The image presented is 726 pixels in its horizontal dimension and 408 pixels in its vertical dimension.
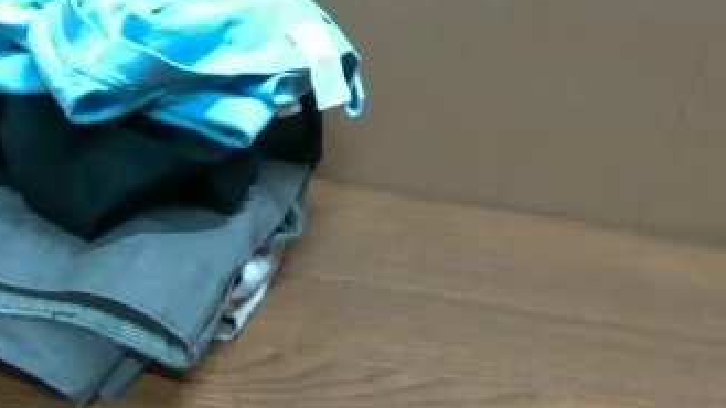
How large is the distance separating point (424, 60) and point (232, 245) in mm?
283

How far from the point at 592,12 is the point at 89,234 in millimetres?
412

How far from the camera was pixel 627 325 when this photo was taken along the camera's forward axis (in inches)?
18.88

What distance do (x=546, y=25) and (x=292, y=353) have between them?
0.332 m

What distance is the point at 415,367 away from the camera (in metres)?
0.403

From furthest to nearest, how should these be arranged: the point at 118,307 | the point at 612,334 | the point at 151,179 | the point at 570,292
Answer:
1. the point at 570,292
2. the point at 612,334
3. the point at 151,179
4. the point at 118,307

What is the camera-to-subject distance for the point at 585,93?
58.9 cm

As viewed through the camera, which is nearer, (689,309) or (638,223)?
(689,309)

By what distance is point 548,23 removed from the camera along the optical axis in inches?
22.30

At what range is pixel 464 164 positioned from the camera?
24.38 inches

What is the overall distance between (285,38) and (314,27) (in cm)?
2.7

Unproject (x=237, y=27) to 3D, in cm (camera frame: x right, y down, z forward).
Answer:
(-6.3, -8.7, 37.2)

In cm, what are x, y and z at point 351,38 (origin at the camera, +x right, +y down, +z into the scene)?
(-0.8, -12.8, 57.8)

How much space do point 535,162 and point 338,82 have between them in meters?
0.269

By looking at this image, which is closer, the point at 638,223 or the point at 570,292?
the point at 570,292

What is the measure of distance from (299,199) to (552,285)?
0.196 meters

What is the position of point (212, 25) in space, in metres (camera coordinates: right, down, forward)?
(-0.073, -0.086, 0.363)

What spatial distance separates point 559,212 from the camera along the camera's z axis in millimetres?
634

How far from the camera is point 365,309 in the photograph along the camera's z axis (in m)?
0.449

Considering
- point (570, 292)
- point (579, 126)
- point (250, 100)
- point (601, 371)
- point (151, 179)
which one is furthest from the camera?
point (579, 126)

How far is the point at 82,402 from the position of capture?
1.081ft

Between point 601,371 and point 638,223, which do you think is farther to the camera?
point 638,223

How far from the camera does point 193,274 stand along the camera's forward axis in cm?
33.6
